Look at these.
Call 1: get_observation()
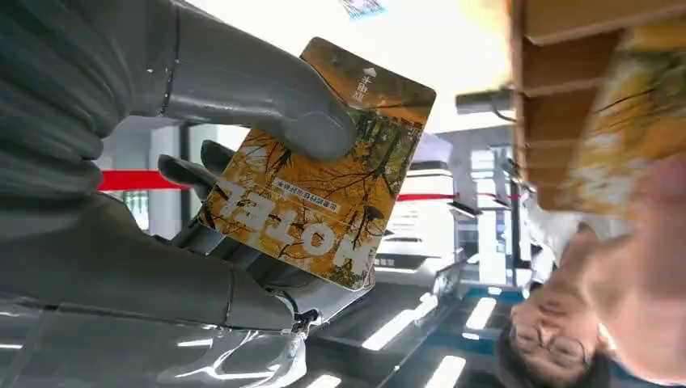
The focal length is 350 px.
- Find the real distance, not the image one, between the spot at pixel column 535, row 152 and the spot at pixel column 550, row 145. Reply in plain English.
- Somewhere around 15 millimeters.
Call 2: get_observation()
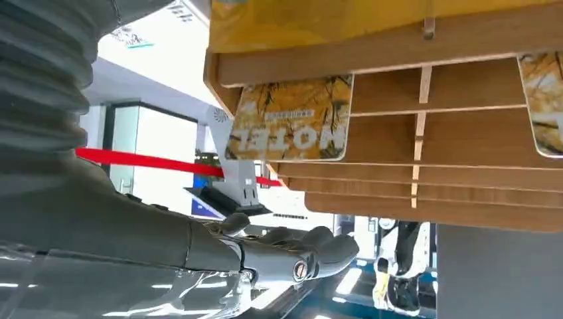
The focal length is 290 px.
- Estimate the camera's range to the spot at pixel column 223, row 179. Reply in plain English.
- I'd estimate 1479 millimeters.
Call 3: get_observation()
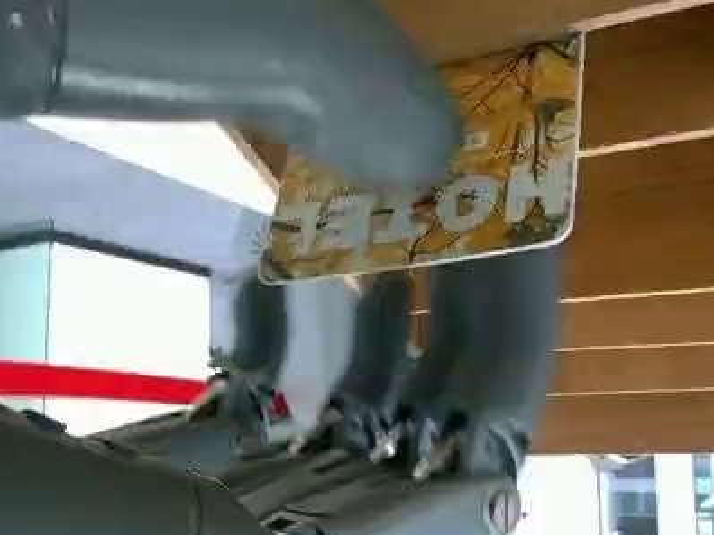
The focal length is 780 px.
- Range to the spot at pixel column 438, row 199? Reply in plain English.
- About 119 millimeters.
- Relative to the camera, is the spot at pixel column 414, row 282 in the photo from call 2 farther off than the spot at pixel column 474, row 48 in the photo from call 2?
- Yes
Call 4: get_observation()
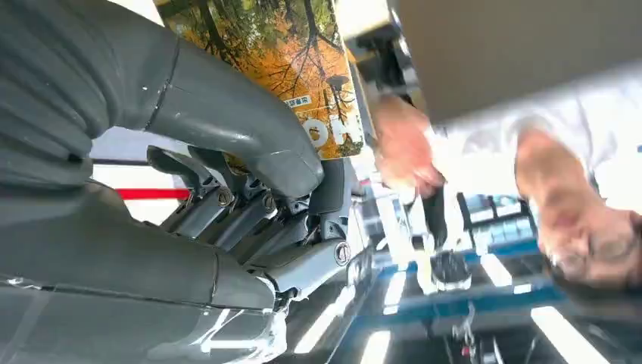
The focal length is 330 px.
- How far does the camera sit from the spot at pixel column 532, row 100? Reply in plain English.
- Roughly 225 millimeters from the viewpoint.
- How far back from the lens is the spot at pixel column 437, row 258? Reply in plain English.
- I'd estimate 1961 millimeters.
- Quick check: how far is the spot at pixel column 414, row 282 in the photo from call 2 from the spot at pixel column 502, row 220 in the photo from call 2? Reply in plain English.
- Roughly 2054 millimeters.
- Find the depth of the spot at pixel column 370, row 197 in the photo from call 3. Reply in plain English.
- Depth: 127 millimeters.
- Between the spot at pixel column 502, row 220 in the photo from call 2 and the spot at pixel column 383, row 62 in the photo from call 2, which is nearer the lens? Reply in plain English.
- The closer one is the spot at pixel column 383, row 62 in the photo from call 2.
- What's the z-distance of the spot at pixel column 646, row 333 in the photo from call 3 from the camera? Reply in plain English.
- It's 194 millimeters away.
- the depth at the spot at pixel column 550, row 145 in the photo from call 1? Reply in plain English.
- That's 203 millimeters.
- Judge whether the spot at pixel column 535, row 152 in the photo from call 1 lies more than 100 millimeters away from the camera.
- Yes
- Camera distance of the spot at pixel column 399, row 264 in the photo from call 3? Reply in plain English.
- It's 117 millimeters away.
